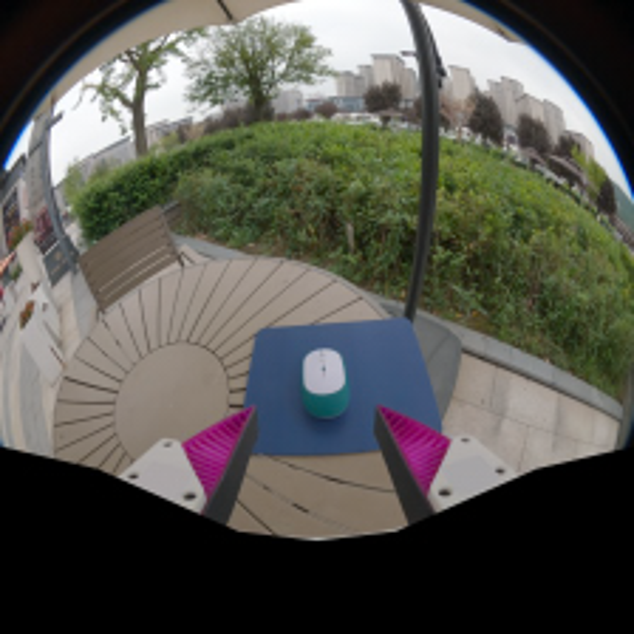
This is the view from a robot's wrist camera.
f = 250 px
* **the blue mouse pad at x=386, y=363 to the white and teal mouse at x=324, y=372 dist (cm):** 9.7
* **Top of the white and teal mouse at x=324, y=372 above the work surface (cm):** 4.1
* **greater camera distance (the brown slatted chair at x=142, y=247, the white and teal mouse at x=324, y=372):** brown slatted chair
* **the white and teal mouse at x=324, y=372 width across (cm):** 4.8
